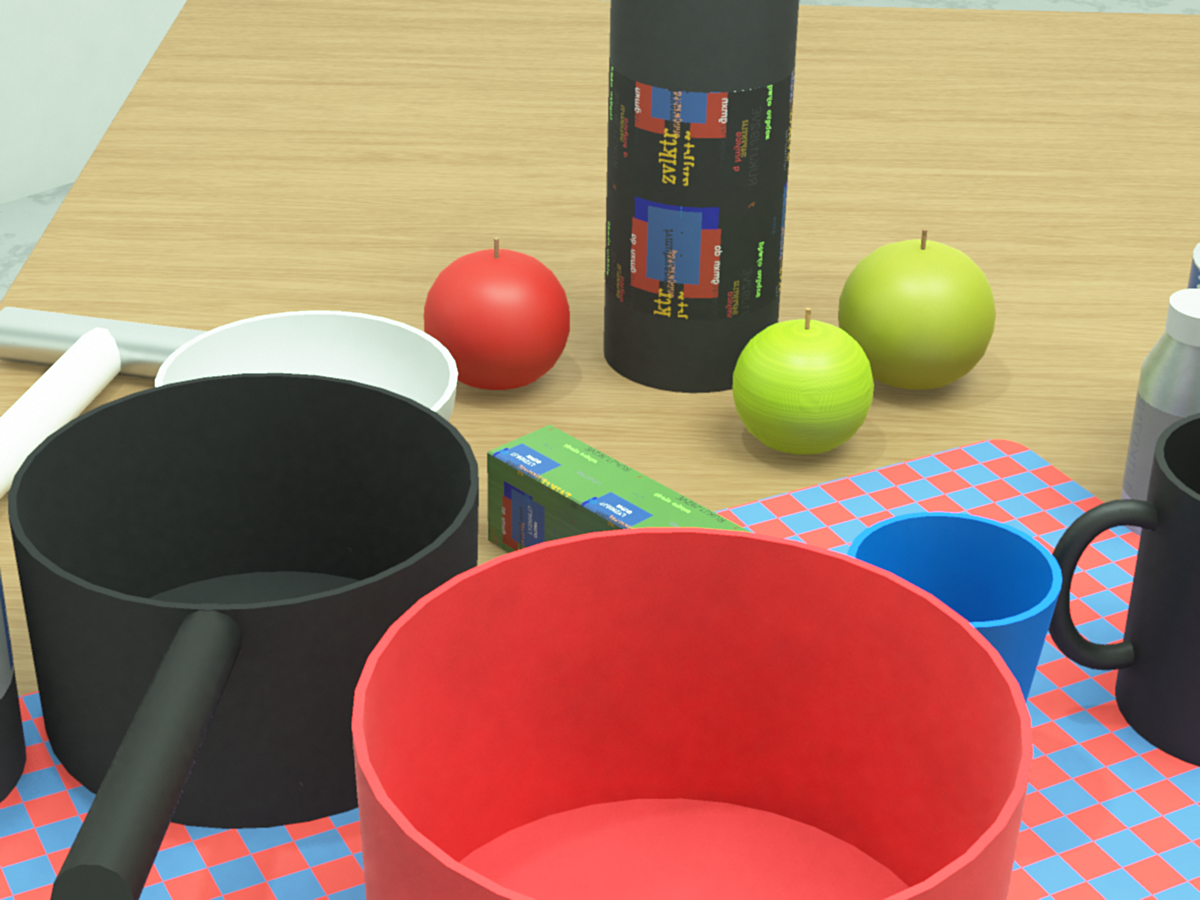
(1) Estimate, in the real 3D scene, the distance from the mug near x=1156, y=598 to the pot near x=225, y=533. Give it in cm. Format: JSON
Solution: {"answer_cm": 37.2}
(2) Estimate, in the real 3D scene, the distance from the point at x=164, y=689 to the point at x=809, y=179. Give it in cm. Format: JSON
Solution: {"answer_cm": 73.0}
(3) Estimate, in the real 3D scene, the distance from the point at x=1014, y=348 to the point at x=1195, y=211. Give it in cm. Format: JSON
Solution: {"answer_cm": 22.9}
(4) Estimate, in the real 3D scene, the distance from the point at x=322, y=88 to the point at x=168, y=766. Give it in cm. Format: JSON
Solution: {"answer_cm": 87.0}
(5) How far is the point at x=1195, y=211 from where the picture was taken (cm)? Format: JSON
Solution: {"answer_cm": 125.8}
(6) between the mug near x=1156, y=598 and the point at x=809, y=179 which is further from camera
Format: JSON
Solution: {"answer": "point at x=809, y=179"}
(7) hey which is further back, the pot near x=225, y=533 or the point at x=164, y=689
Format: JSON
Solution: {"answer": "pot near x=225, y=533"}
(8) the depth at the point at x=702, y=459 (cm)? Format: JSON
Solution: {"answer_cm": 99.2}
